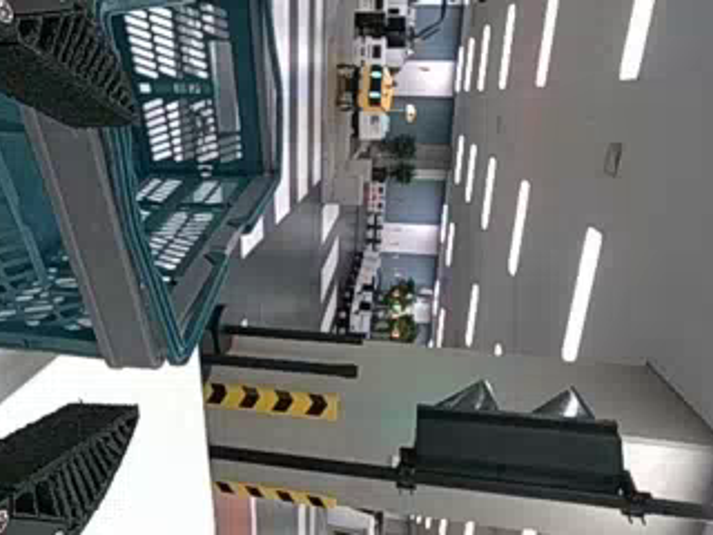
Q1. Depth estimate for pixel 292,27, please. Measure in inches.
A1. 164.8 in.

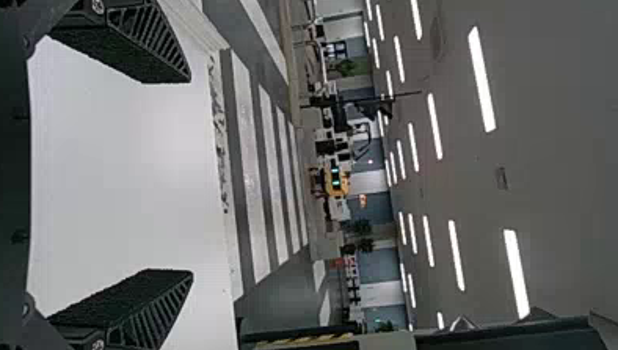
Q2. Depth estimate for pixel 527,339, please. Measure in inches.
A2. 53.4 in.

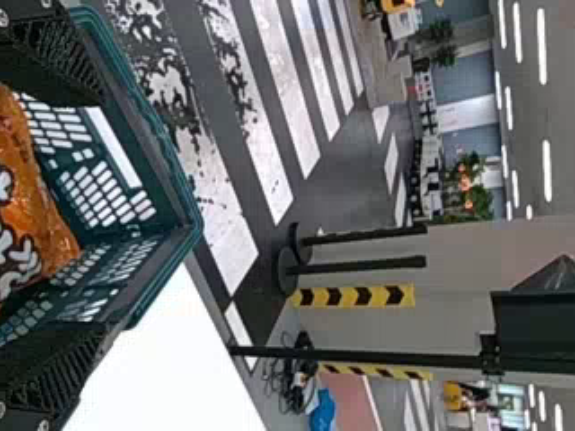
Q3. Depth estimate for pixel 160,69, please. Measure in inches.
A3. 66.8 in.

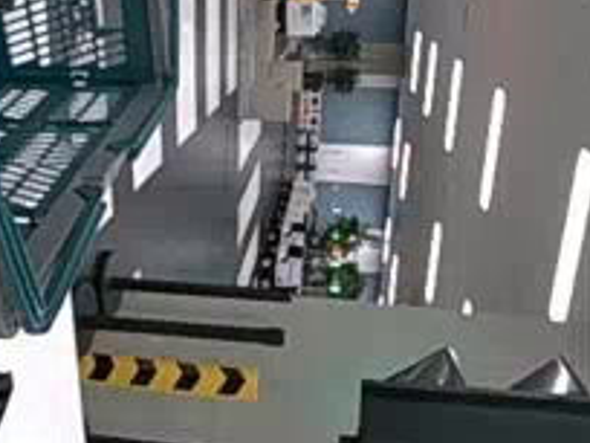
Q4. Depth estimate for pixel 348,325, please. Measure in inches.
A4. 121.4 in.

